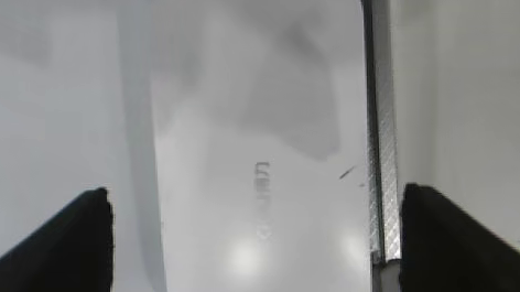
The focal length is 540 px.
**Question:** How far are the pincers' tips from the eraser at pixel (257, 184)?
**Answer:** 3 cm

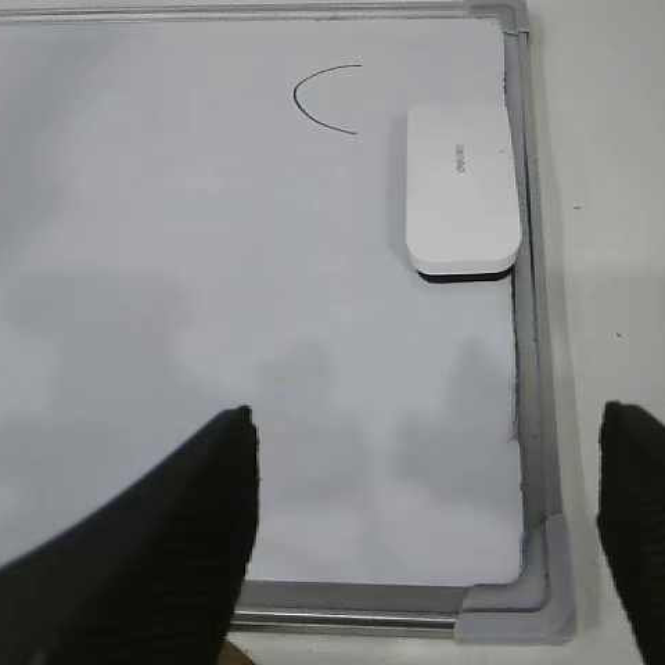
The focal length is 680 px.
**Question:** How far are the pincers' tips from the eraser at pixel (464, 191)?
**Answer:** 26 cm

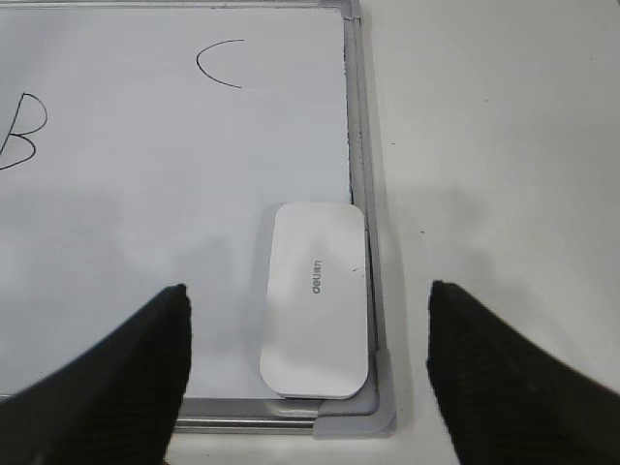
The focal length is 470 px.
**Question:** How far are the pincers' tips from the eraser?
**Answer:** 16 cm

